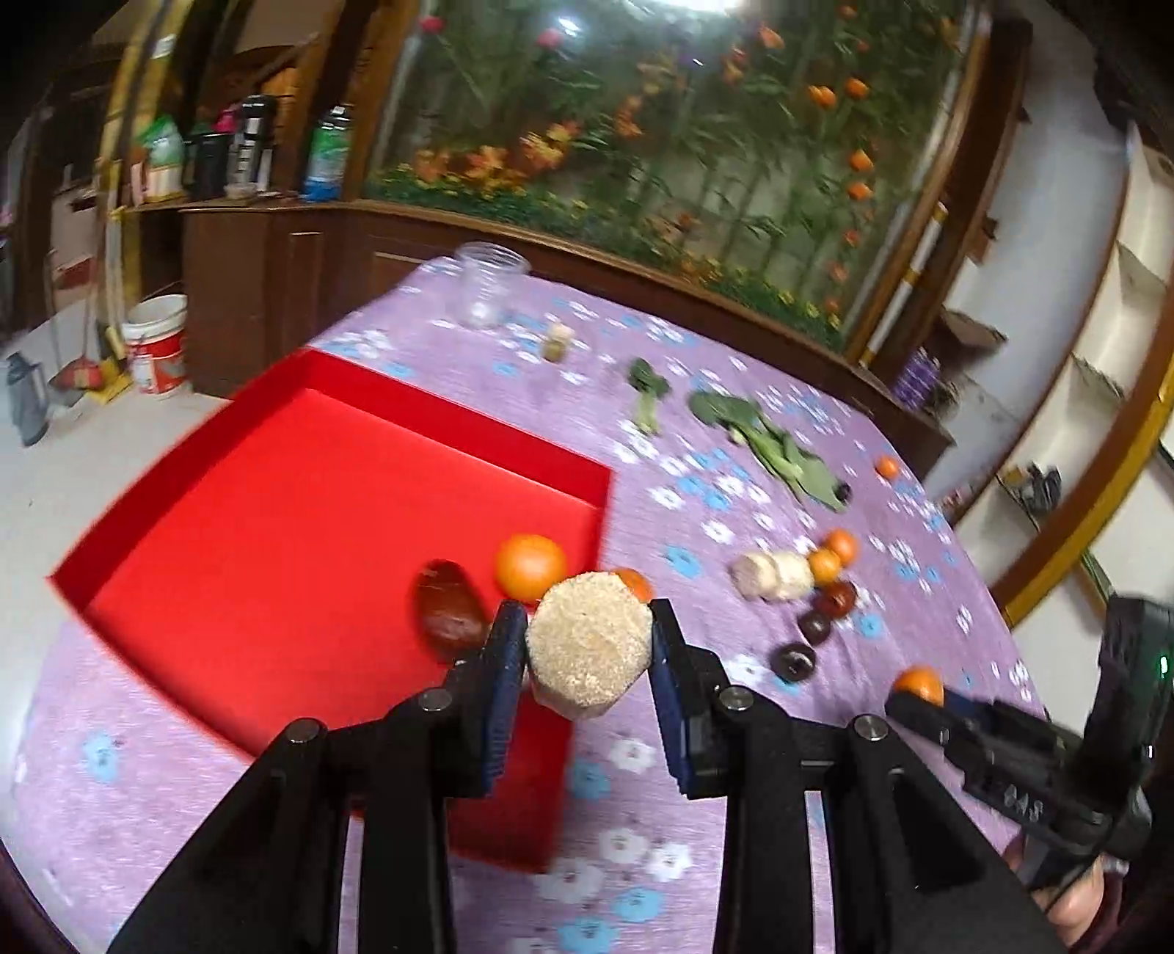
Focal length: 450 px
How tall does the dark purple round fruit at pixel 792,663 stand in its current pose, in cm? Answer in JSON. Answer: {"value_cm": 2.0}
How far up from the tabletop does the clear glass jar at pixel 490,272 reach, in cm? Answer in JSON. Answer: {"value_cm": 8.3}
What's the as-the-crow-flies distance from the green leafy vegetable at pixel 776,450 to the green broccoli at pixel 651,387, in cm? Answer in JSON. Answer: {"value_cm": 15.4}
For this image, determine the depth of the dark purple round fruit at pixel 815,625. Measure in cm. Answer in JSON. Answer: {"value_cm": 26.3}
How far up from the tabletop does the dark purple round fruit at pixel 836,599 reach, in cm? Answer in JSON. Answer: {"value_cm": 2.6}
